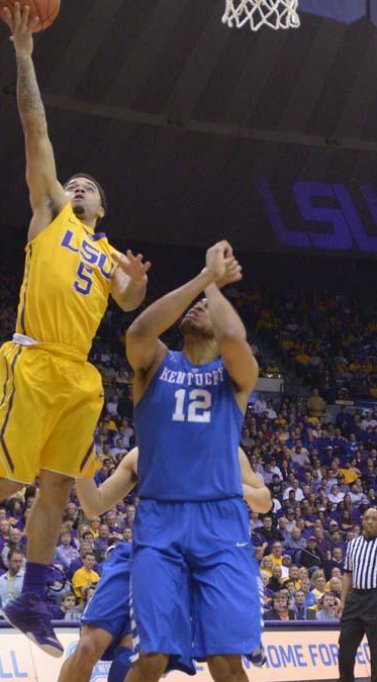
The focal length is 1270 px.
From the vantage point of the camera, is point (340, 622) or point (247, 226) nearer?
point (340, 622)

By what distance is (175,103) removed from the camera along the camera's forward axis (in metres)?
24.6

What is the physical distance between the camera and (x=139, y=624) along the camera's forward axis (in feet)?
17.2

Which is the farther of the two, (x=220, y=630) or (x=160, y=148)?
(x=160, y=148)

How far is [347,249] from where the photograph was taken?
2842 cm

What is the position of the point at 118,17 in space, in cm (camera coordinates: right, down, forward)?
(-123, -570, 2220)

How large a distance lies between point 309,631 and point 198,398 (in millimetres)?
9383

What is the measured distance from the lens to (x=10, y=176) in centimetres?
2473

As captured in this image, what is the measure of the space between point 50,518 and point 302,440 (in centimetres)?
1770

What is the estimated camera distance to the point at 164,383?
561cm

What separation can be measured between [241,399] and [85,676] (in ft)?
4.88

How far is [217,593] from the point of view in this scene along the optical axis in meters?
5.28

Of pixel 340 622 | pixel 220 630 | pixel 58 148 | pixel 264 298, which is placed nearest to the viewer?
pixel 220 630

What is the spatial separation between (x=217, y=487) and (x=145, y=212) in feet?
70.8

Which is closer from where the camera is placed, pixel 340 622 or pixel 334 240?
pixel 340 622

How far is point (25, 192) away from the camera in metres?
25.1

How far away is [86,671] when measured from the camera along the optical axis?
5885 millimetres

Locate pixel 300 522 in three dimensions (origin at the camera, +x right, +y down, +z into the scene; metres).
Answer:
(1.68, 2.73, 19.08)

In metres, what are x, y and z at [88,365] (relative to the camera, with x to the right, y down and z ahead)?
(-0.51, 0.12, 6.46)

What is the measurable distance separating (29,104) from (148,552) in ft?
7.45

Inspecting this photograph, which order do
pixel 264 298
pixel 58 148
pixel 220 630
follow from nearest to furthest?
pixel 220 630 < pixel 58 148 < pixel 264 298

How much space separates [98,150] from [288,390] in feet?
21.4

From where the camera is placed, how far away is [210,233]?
2760cm
